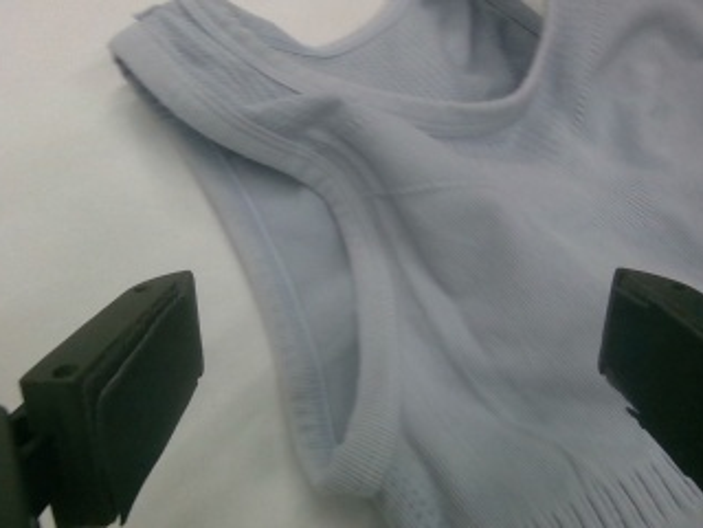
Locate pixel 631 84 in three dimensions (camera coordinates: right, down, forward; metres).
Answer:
(0.145, -0.093, 0.244)

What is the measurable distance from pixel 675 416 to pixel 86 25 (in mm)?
249

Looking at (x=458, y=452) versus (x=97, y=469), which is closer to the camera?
(x=97, y=469)

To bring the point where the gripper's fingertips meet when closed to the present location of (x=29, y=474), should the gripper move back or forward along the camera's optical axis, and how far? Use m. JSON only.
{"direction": "back", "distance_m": 0.054}

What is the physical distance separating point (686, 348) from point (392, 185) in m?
0.124

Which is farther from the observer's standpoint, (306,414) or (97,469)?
(306,414)

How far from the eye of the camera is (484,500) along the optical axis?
0.145 metres

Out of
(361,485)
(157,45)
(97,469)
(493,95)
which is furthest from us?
(493,95)

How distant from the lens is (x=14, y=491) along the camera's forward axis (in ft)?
0.170

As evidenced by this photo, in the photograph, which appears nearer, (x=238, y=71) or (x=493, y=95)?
(x=238, y=71)

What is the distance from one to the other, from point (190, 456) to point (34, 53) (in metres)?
0.173

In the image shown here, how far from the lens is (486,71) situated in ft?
0.830

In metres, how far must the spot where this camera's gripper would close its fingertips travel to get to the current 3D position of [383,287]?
0.065

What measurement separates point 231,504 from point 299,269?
8.0 centimetres

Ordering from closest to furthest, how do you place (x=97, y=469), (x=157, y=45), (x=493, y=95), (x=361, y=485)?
(x=97, y=469) < (x=361, y=485) < (x=157, y=45) < (x=493, y=95)

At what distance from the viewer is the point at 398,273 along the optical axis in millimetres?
182

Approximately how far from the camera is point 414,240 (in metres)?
0.183

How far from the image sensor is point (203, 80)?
171mm

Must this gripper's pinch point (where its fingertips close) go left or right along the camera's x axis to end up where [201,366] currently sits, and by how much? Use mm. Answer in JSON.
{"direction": "left", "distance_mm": 42}

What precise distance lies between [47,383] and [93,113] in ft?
0.527

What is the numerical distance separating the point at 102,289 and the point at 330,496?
100mm

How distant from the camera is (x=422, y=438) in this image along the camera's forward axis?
154 mm

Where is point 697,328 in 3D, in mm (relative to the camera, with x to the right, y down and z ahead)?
(52, 10, 71)

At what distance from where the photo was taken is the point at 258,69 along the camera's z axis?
0.176 m

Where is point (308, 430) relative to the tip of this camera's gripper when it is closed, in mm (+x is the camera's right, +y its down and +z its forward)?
(-24, 46, 40)

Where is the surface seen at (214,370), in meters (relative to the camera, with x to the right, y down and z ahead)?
(-0.045, 0.035, 0.155)

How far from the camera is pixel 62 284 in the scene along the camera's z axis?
157mm
